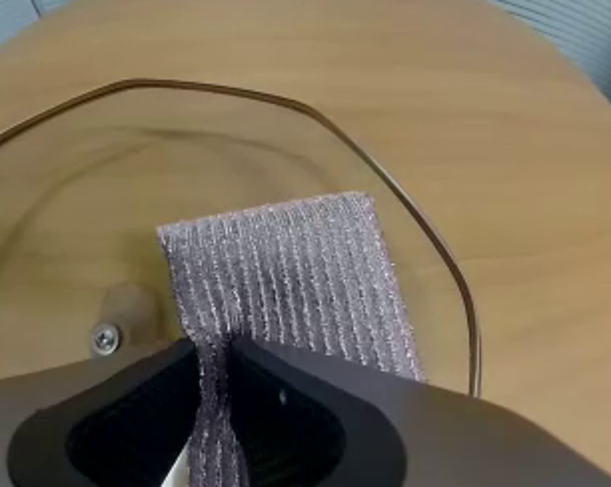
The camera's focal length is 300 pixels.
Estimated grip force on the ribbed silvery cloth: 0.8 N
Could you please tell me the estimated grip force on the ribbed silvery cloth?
The estimated grip force on the cloth is 0.8 N.

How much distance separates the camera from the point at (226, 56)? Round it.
28 cm

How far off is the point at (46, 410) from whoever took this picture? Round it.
5 cm

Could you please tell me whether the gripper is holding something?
Yes, it is.

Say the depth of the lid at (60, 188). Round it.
19 cm

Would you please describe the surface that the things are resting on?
They are resting on a light brown tabletop with a wood-grain look.

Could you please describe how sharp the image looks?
Slightly soft and blurry

